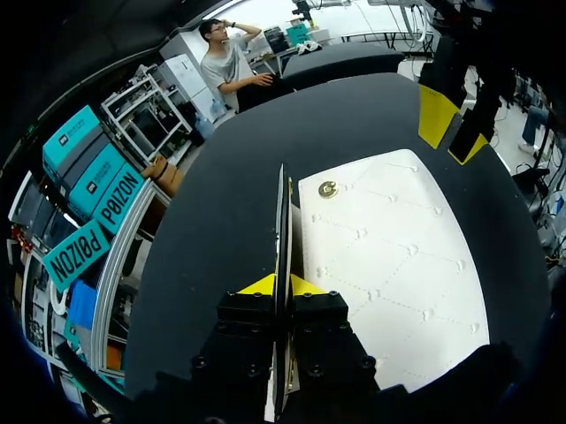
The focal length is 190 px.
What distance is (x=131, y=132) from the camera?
76.75 inches

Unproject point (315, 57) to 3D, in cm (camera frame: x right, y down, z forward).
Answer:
(21.8, -102.5, 93.8)

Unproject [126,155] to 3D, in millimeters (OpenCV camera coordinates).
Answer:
(-2068, -718, 1762)

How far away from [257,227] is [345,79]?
553 millimetres

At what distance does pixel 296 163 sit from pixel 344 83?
382 millimetres

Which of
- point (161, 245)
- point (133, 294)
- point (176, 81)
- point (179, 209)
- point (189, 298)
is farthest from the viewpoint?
point (176, 81)

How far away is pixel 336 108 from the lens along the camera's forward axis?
36.2cm

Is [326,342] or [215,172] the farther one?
[215,172]

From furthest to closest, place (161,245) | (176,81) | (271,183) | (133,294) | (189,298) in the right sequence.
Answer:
(176,81) → (133,294) → (161,245) → (271,183) → (189,298)

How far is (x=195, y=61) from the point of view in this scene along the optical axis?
320.5 cm

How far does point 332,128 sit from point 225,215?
246mm

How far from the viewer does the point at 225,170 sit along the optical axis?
379mm

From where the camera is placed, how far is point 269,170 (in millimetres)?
312

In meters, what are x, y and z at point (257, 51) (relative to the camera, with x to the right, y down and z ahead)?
(-0.577, -3.652, 3.135)

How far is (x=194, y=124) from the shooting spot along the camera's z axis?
9.980 ft

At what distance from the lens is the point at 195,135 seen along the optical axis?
3090mm

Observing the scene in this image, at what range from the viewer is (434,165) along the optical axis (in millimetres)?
183

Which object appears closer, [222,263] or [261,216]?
[222,263]

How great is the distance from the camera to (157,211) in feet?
3.259

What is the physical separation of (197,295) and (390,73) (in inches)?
29.13

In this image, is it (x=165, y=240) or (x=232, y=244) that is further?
(x=165, y=240)

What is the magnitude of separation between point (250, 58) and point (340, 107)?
453.6 cm

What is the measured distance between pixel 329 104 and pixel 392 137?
0.206m
